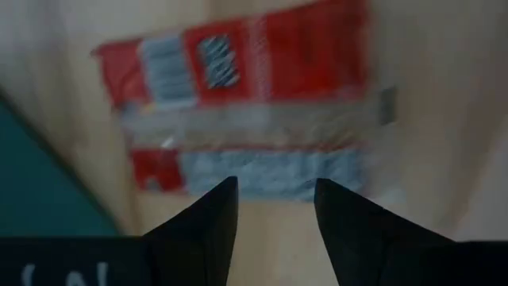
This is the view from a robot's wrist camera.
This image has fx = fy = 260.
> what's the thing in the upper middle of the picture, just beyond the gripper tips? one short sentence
It's a packet with a printed label, lying on a flat surface.
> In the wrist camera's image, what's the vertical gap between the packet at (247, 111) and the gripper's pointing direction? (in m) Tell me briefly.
Approximately 0.026 m up.
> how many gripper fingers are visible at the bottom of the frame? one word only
Two
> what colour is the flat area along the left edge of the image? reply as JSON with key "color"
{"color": "teal"}
